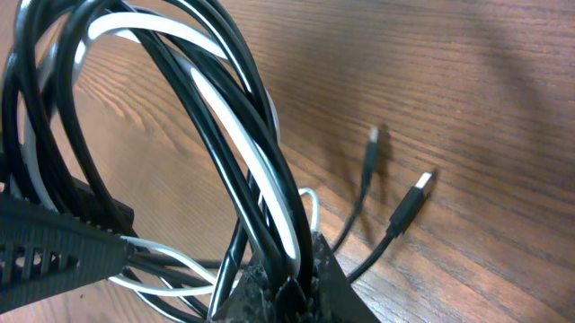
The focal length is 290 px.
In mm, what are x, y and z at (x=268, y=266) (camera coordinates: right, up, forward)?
(-4, -26, 72)

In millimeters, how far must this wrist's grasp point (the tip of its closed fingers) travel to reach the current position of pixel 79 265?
72

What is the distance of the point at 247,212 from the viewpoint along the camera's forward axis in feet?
0.257

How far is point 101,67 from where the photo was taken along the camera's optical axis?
483mm

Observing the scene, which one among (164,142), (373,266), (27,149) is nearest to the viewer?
(27,149)

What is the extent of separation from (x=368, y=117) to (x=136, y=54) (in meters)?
0.379

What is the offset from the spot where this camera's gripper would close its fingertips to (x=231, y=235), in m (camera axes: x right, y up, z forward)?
(-0.046, -0.031, 0.159)

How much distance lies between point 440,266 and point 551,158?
8.4cm

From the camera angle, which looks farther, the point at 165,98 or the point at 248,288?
the point at 165,98

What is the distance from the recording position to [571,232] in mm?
146

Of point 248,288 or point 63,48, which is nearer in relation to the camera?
point 248,288

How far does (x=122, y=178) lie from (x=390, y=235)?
0.325 m

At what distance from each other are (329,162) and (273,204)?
0.490 ft

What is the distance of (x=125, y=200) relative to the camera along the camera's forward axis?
348mm

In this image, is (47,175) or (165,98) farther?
(165,98)

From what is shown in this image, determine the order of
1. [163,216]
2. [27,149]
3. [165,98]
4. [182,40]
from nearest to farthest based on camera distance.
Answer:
[182,40] < [27,149] < [163,216] < [165,98]

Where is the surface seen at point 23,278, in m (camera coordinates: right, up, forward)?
(-0.085, -0.039, 0.095)

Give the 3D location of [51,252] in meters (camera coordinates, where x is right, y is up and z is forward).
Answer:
(-0.077, -0.031, 0.095)

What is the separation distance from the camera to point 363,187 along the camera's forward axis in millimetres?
206

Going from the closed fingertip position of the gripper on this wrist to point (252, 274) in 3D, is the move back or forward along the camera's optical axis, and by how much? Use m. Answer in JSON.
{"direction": "back", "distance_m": 0.027}

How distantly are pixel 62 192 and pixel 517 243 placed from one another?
0.217 metres

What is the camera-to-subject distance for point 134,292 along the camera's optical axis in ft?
0.984

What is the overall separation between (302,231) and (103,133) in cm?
43.3

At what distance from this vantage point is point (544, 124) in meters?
0.163

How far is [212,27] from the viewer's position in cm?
8.3

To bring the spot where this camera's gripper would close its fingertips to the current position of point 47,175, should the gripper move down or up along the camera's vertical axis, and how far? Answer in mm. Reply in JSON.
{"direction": "up", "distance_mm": 29}

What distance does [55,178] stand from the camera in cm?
10.9
